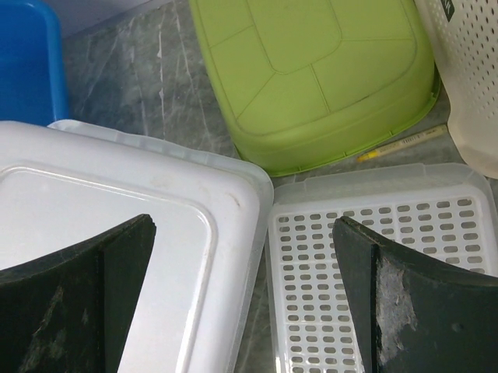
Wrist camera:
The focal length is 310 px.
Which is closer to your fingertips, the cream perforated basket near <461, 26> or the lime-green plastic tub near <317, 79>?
the lime-green plastic tub

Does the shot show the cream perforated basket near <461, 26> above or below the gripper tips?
above

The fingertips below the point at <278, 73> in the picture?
yes

